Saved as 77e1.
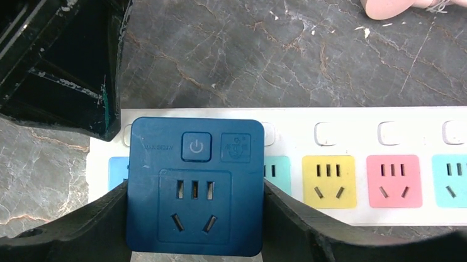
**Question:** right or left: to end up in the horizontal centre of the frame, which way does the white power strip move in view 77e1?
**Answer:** Left

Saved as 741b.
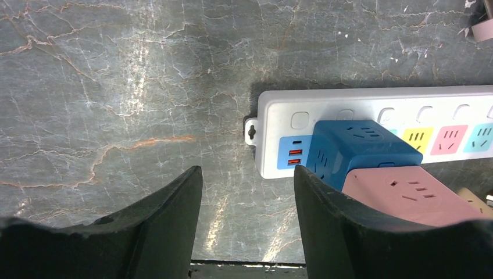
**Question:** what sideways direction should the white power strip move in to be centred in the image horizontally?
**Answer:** Left

